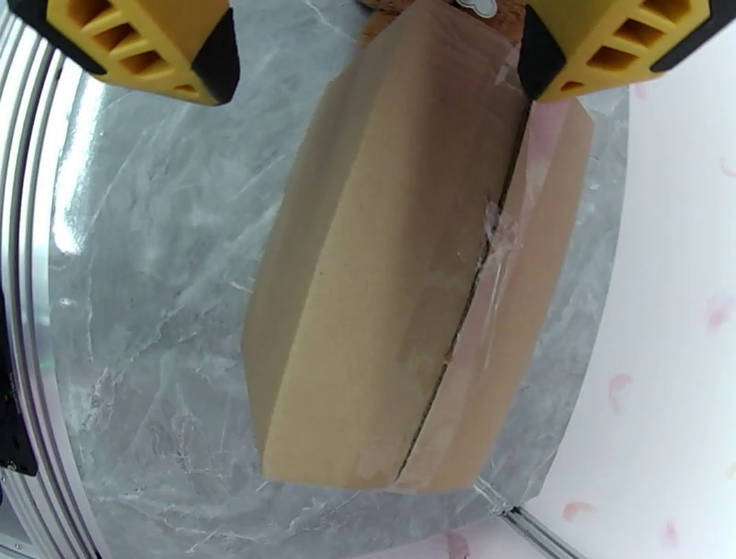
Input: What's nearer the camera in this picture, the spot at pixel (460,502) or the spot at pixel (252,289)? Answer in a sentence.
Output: The spot at pixel (252,289) is closest.
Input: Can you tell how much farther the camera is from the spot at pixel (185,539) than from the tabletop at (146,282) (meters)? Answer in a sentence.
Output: That's about 0.045m.
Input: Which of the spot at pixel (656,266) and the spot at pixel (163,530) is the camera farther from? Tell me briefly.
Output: The spot at pixel (656,266), I'd say.
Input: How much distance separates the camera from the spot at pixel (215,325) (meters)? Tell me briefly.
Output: Roughly 0.289m from the viewpoint.
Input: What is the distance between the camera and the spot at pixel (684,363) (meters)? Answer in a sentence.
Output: It's roughly 0.392m from the lens.
